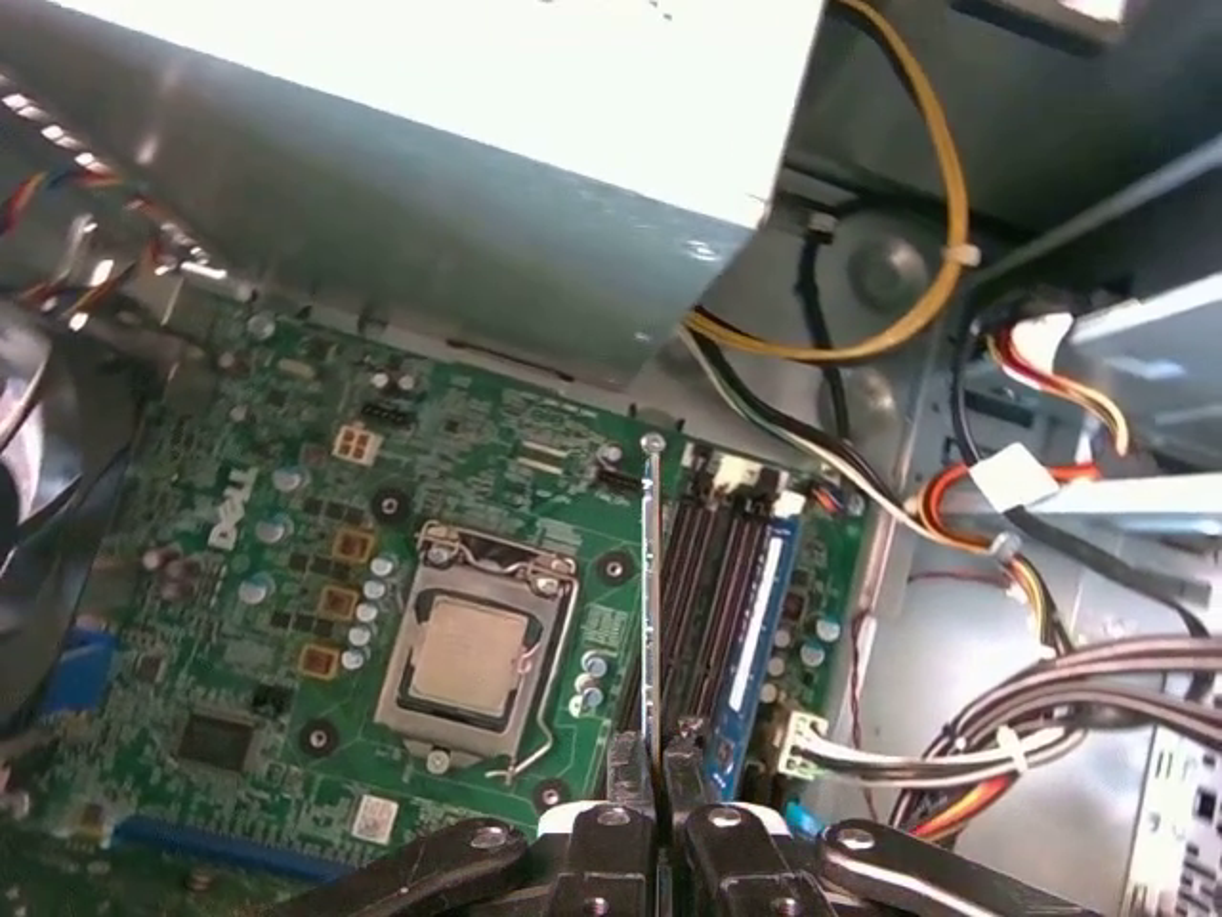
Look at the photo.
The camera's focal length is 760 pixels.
How wide do my fingers need to spread to hold the CPU socket at (x=489, y=600)? Reply in plain English. roughly 4.9 centimeters
depth of the CPU socket at (x=489, y=600)
Reply in plain English. Around 23.9 centimeters.
Compute the norm of the vector from the CPU socket at (x=489, y=600) to the motherboard at (x=363, y=600). Reply in plain English. ~4.0 centimeters
